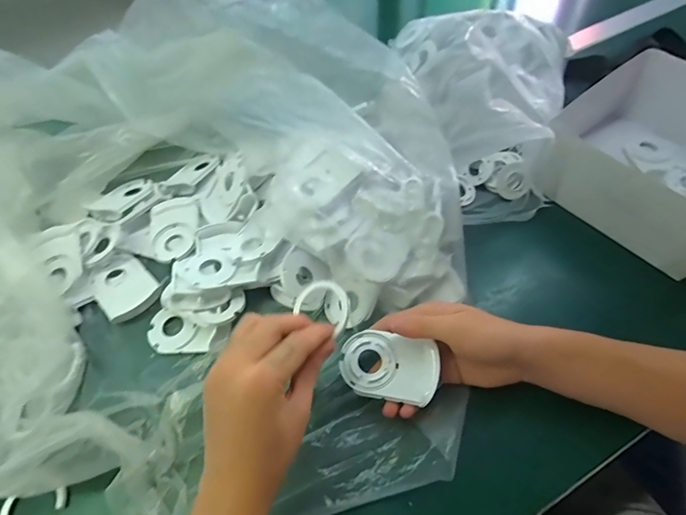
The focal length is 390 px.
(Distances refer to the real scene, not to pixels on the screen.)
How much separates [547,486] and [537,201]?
305 millimetres

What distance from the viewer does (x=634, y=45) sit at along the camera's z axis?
662mm

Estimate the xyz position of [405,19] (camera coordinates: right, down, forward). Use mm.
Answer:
(357, -1348, 2236)

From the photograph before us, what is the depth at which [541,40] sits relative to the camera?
52.3 centimetres

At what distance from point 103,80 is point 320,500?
55.9 centimetres

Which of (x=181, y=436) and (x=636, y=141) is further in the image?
(x=636, y=141)

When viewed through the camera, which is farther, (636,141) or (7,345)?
(636,141)

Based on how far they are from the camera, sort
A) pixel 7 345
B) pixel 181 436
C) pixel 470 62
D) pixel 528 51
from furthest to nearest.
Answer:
1. pixel 528 51
2. pixel 470 62
3. pixel 7 345
4. pixel 181 436

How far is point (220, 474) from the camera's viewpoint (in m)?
0.248

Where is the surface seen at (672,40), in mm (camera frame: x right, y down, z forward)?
(550, -363, 660)

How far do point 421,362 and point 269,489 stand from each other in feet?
0.516

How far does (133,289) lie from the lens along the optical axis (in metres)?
0.439

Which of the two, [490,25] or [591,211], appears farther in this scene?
[490,25]

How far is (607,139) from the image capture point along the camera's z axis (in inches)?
21.43

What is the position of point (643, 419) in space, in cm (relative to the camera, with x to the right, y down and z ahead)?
(24.6, 13.3, 32.3)

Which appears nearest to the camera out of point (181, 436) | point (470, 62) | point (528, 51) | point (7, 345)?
point (181, 436)

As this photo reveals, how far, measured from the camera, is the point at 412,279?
15.00 inches

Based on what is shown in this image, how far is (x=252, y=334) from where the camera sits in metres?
0.268

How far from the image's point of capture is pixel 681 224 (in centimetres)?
38.2

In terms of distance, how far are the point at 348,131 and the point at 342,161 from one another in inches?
1.59

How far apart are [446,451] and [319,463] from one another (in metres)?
0.107

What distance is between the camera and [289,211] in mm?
409

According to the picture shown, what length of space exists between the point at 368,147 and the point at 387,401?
248mm
